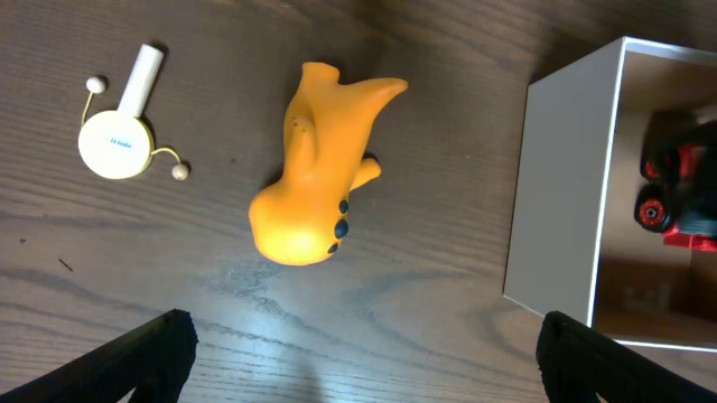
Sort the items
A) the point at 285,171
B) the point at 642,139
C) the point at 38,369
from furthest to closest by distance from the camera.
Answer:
the point at 642,139, the point at 38,369, the point at 285,171

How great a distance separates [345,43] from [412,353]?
0.266 metres

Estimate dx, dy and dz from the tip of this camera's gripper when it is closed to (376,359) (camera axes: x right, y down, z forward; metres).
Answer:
(0.014, 0.100, 0.211)

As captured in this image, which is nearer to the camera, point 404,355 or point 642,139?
point 404,355

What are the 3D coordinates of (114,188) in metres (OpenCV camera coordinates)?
(-0.189, -0.010, 0.276)

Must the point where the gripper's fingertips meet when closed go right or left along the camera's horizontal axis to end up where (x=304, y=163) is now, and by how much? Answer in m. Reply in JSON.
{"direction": "left", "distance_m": 0.034}

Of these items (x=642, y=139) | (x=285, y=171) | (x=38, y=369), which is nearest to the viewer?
(x=285, y=171)

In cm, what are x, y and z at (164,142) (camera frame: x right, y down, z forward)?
(-15.3, -4.6, 28.0)

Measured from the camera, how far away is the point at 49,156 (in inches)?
10.62

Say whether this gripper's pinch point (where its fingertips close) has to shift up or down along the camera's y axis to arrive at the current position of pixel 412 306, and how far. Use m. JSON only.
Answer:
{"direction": "down", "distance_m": 0.055}

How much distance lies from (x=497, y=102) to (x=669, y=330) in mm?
217

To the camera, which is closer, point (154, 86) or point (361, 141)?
point (361, 141)

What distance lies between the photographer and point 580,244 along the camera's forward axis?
8.88 inches

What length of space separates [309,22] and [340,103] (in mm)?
103

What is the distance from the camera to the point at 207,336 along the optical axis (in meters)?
0.288

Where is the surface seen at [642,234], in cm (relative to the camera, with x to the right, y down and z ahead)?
(26.1, 3.0, 33.4)

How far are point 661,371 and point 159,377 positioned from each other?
102mm

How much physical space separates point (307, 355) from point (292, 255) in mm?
107

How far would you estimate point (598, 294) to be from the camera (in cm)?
32.9

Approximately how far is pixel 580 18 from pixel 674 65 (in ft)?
0.373

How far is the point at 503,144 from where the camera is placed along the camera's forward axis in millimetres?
317

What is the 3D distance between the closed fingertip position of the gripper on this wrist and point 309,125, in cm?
14.9

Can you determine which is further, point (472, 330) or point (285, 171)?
point (472, 330)

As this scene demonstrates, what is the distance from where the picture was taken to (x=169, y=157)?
0.281 meters

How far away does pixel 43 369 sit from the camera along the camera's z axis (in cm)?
27.3

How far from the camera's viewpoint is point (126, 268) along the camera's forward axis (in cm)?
27.9

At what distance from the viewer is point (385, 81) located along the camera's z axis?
0.242 meters
